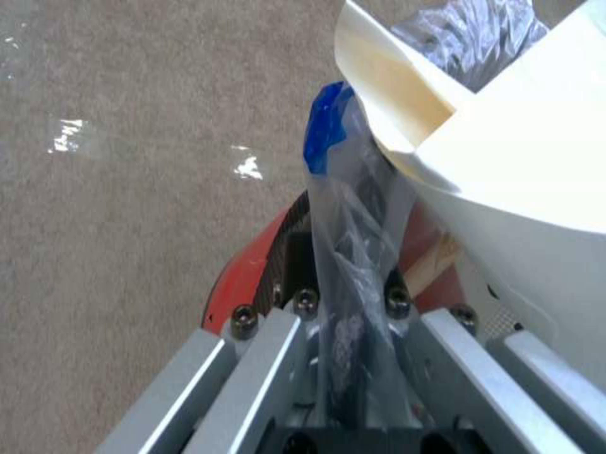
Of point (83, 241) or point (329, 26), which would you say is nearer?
point (83, 241)

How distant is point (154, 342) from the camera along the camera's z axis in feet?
1.256

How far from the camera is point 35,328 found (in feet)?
1.117

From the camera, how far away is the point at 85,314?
362mm

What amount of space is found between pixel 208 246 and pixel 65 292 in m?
0.170

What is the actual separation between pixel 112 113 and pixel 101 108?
0.014 m

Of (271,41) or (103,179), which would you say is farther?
(271,41)

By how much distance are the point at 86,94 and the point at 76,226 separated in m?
0.150

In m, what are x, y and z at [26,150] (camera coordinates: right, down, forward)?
(-0.346, -0.071, 0.383)

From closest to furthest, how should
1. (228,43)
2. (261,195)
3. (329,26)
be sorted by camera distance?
(261,195), (228,43), (329,26)

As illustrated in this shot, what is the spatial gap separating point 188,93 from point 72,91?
0.154 meters

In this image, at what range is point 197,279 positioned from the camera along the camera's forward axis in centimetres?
42.5

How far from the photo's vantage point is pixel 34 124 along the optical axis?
15.56 inches

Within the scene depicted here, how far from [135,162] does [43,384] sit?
0.736 ft

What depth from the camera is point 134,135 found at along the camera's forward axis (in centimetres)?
44.3

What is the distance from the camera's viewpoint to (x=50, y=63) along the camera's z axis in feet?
1.391

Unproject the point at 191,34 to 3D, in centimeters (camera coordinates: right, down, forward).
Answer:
(-19.1, -24.7, 52.9)

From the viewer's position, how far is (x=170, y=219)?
0.431 meters

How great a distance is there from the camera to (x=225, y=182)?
1.572 ft

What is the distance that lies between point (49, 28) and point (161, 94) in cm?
15.9

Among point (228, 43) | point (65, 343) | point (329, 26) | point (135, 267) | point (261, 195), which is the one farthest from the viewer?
point (329, 26)

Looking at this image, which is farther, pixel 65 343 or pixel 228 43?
pixel 228 43

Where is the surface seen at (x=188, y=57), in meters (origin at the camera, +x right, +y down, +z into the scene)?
(-0.191, -0.210, 0.514)
